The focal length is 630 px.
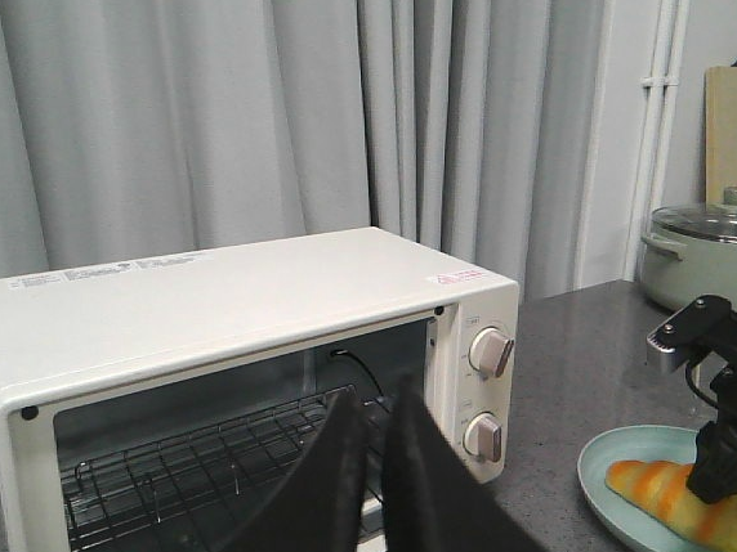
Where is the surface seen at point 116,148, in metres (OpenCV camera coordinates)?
(-0.244, -0.124, 0.620)

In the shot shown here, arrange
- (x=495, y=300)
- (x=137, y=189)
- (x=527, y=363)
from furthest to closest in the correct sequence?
1. (x=527, y=363)
2. (x=137, y=189)
3. (x=495, y=300)

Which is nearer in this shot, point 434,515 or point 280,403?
point 434,515

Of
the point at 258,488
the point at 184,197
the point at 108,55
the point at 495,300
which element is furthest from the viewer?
the point at 184,197

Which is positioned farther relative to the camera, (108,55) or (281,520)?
(108,55)

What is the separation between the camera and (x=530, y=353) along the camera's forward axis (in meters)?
0.825

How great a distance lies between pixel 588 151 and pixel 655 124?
131 mm

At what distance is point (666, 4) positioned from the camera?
3.270 feet

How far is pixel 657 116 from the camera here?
106.2 cm

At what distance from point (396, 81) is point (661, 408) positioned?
49.3 cm

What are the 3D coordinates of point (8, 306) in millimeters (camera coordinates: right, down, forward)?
(-230, 20, 415)

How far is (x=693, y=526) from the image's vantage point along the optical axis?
483 millimetres

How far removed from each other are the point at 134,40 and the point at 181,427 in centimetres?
37.5

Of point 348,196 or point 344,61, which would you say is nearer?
point 344,61

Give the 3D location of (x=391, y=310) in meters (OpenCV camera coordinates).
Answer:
(0.015, 0.023, 0.422)

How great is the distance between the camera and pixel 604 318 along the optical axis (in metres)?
0.933

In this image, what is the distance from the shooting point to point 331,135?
782mm

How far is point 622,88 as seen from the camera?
40.29 inches

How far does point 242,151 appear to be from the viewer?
2.245 feet

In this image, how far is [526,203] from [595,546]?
22.81 inches

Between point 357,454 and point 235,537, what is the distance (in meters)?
0.023

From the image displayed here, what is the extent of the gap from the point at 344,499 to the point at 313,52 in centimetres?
72.5

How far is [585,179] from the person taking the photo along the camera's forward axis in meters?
1.057
